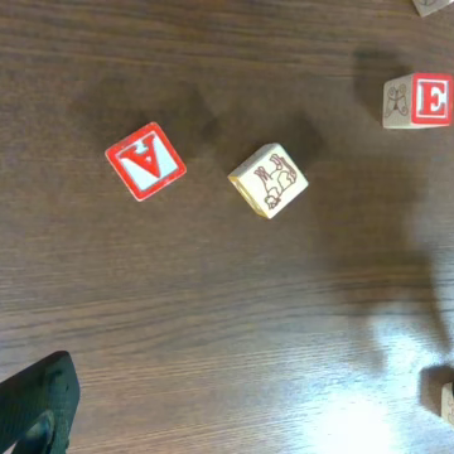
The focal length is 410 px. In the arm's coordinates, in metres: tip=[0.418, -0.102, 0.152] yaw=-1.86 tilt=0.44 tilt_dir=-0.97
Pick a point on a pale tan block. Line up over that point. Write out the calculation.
Pale tan block: pixel (269, 180)
Where the gripper would land: (191, 251)
Error right in the picture ≈ 0.040 m
Error up in the picture ≈ 0.044 m
Picture right, in the arm's axes = (cos(yaw), sin(yaw)) = (cos(-1.86), sin(-1.86)) = (-0.285, -0.958)
Picture up, in the arm's axes = (-sin(yaw), cos(yaw)) = (0.958, -0.285)
Move = error right * picture right + error up * picture up = 0.040 * (-0.285, -0.958) + 0.044 * (0.958, -0.285) = (0.031, -0.051) m
Goal = tip + move = (0.418, -0.102) + (0.031, -0.051) = (0.449, -0.153) m
Length of the move = sqrt(0.031^2 + (-0.051)^2) = 0.060 m
Lined up before moving (within 0.02 m)? 0.060 >= 0.02, so no
